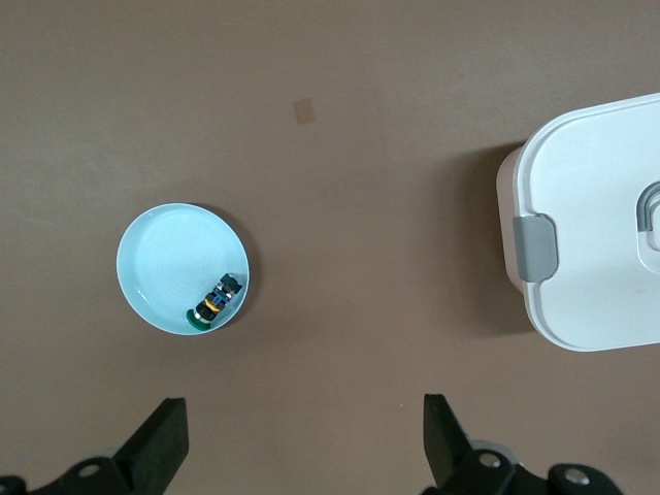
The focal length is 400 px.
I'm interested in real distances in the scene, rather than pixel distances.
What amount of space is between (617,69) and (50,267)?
808 mm

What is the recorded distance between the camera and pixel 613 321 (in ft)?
1.284

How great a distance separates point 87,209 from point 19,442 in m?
0.403

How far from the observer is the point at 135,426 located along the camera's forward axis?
0.618 meters

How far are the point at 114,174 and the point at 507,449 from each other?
68.9 cm

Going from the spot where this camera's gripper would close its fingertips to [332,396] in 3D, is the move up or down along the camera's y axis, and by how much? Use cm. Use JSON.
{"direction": "down", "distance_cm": 15.2}

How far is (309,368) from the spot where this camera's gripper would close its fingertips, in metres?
0.434

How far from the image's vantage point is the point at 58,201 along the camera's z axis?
1.834 feet

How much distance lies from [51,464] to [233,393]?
0.334 m

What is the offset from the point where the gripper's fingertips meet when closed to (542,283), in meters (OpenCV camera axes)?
(0.214, -0.032, 0.223)

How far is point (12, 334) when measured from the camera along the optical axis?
1.971 feet

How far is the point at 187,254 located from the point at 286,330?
17.7 centimetres

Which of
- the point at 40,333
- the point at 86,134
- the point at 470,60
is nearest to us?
the point at 470,60

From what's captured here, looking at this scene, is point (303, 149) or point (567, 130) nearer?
point (567, 130)

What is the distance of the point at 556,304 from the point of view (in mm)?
391

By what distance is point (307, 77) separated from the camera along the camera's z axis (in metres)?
0.511

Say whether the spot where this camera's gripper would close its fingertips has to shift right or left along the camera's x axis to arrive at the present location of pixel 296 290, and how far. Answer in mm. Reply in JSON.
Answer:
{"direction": "left", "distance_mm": 42}

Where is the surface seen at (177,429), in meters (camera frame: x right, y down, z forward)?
(-0.056, 0.064, 0.142)

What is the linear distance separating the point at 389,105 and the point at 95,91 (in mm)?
391

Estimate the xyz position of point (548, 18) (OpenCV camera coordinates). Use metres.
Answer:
(0.262, -0.285, 0.483)

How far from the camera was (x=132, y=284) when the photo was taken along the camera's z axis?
1.867 ft

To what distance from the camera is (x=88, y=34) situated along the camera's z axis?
0.516 meters

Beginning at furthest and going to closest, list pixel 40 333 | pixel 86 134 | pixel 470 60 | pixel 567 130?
pixel 40 333 > pixel 86 134 > pixel 470 60 > pixel 567 130

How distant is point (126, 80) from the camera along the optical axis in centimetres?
52.4

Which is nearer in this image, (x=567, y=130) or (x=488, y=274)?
(x=567, y=130)

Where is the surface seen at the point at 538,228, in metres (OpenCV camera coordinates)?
(0.195, -0.022, 0.377)

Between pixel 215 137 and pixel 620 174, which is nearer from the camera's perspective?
pixel 620 174
